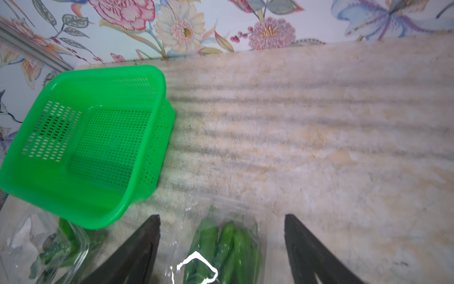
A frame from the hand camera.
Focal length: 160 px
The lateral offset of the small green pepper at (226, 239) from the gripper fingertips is 0.5 centimetres to the right.
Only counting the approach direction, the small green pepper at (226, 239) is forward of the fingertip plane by 7.5 centimetres.
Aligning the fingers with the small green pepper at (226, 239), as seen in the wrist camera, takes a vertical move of 13.0 centimetres down.
